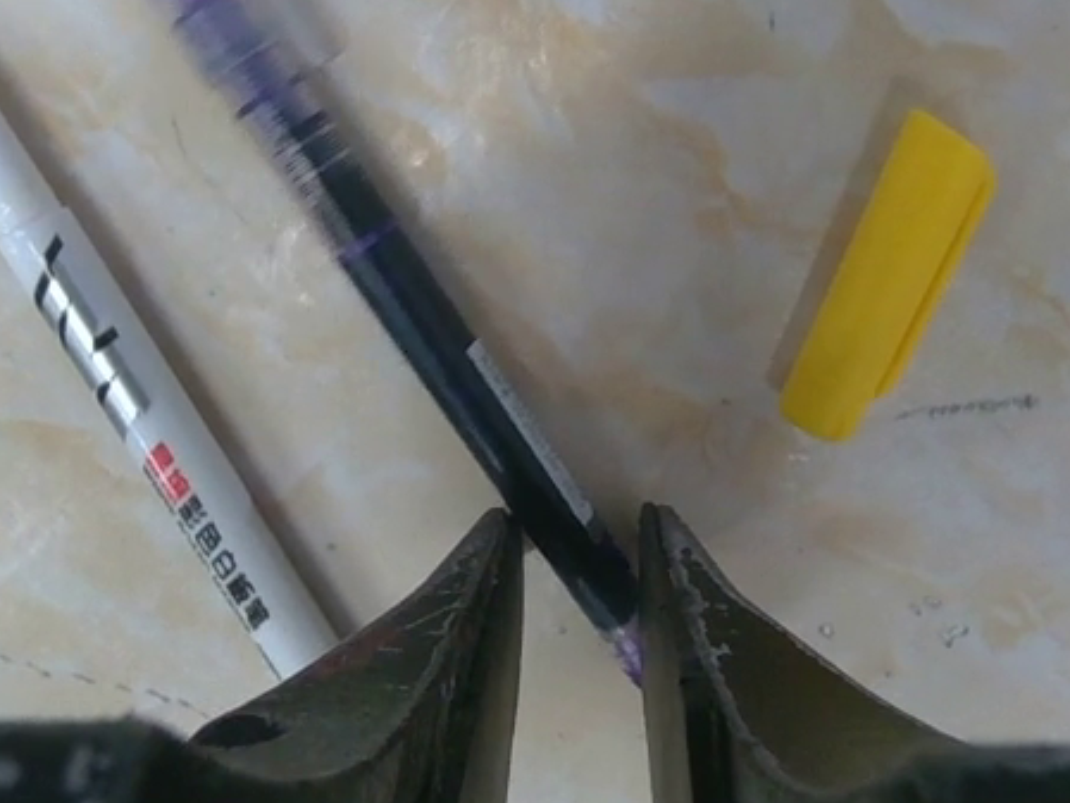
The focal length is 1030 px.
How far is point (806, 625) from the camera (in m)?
0.16
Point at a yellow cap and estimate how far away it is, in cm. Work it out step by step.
Pixel: (887, 275)
Opposite edges: (815, 434), (959, 133)
Span in pixels = √((959 − 815)² + (434 − 133)²) = 334 px
True span ≈ 4.1 cm
Depth = focal length × true span / span in pixels = 1030 × 4.1 / 334 = 12.6 cm
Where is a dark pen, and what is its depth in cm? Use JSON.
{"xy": [420, 308], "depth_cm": 13.6}
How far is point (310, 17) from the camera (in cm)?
12.7
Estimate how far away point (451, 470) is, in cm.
14.9
